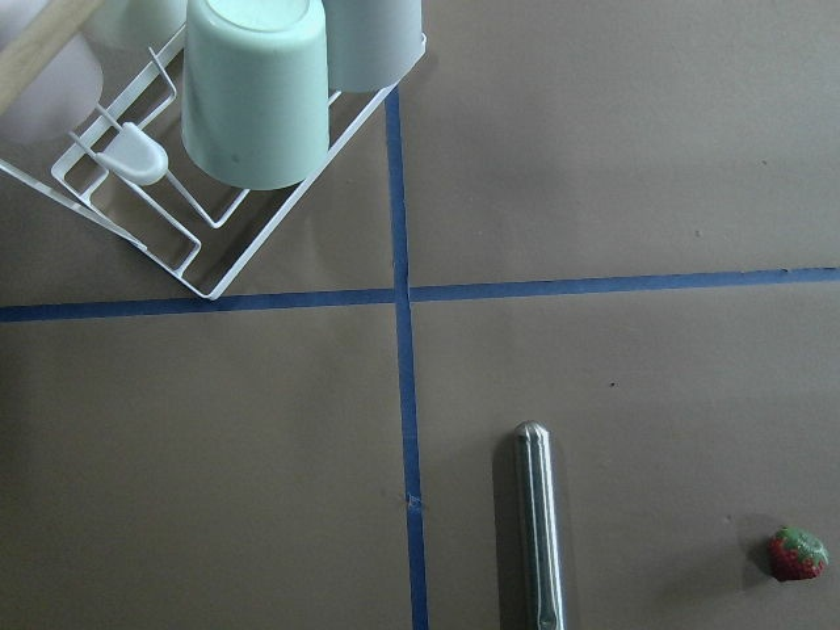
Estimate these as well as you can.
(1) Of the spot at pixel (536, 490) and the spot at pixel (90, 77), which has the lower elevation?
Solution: spot at pixel (536, 490)
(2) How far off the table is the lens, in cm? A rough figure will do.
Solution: 40
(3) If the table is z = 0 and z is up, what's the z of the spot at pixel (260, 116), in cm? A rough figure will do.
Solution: 13
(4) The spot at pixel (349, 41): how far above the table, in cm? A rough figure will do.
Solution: 11
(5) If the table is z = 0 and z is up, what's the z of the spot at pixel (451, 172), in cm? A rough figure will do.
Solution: 0
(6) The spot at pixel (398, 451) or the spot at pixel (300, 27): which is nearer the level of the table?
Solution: spot at pixel (398, 451)
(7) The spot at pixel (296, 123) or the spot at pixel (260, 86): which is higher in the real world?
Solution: spot at pixel (260, 86)
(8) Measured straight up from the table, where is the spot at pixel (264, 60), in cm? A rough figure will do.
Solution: 15
